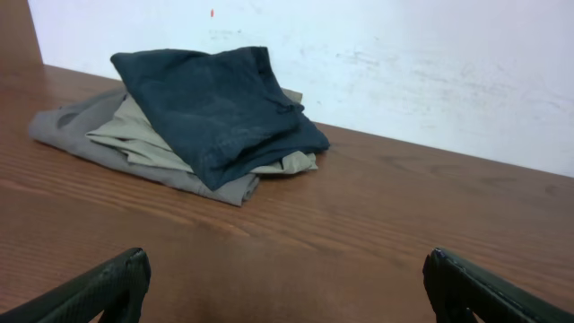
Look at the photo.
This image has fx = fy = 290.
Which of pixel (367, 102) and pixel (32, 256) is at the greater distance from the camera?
Pixel (367, 102)
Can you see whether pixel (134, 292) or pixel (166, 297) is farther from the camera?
Pixel (166, 297)
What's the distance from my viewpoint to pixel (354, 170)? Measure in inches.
Approximately 18.8 in
